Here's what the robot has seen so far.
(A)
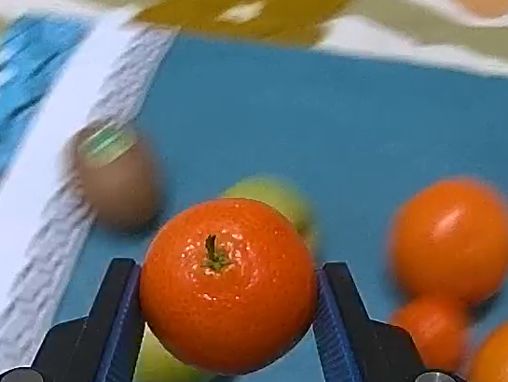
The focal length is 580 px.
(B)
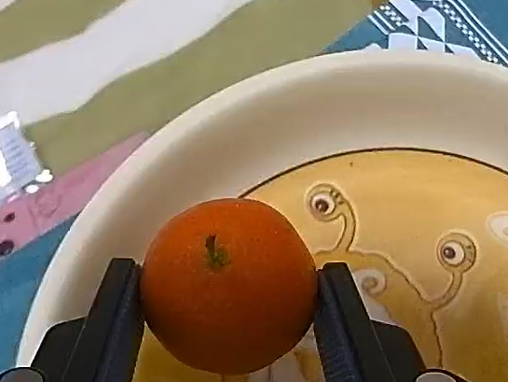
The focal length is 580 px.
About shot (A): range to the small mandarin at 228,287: 10.2 cm
